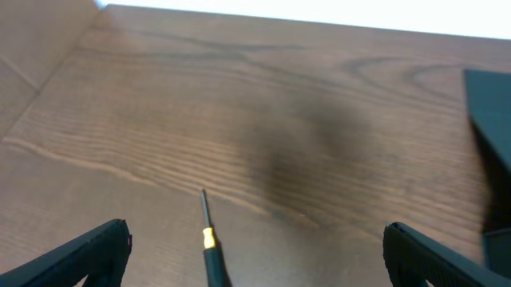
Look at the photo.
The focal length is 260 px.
The up/down offset of the black-handled screwdriver at (x=219, y=265) from the tool axis, in the tool frame, is 7 inches down.
Along the tool axis, the black-handled screwdriver at (x=219, y=265) sits beyond the tool tip by 5 inches.
Relative to the gripper, the black-handled screwdriver at (x=219, y=265) is on the left.
